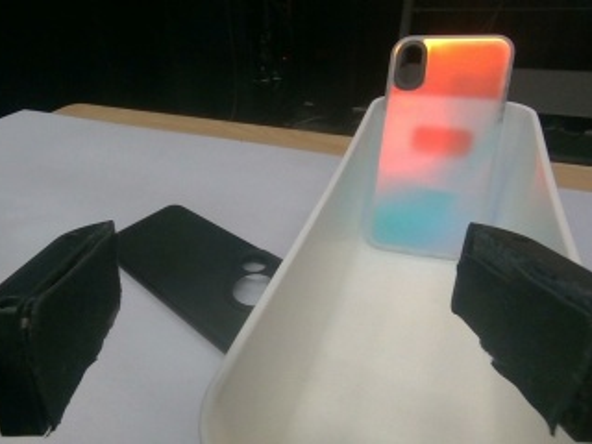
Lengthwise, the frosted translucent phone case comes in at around 14.5 cm.
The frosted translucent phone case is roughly 7.3 cm across.
